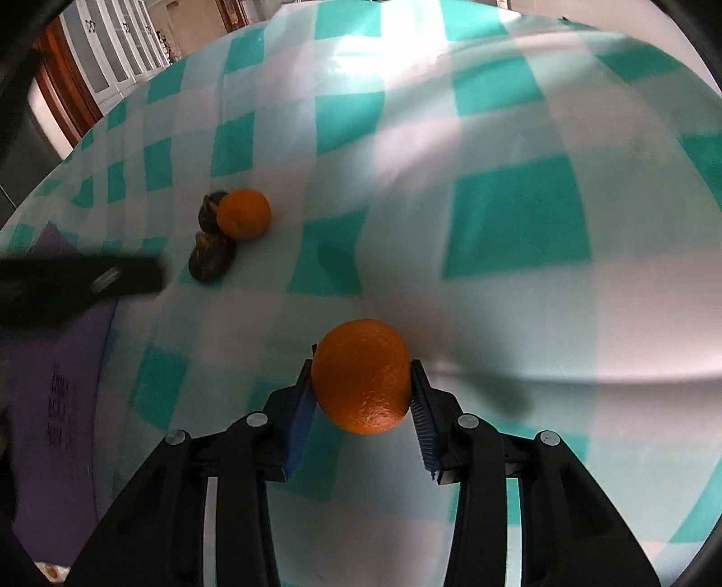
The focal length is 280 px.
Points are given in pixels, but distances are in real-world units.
How far is it from point (431, 168) over to point (304, 87)? Tell me briefly.

Straight-line distance, point (431, 168) to point (304, 87): 5.1 inches.

More than 10 inches between the camera and point (306, 219)?

no

For this image, determine the depth of point (557, 126). Tell me briefly.

Point (557, 126) has a depth from the camera of 3.4 inches.

If I'm looking through this camera, how far away is point (232, 186)? Tell me briefly.

In camera coordinates, point (232, 186) has a depth of 8.3 inches.

distance from camera to point (443, 504)? Tell me briefly.

From the lens, point (443, 504) is about 3.7 inches away.

I want to know how far point (431, 168) is from the camera. Use a full sentence.

The estimated depth of point (431, 168) from the camera is 5.3 inches.

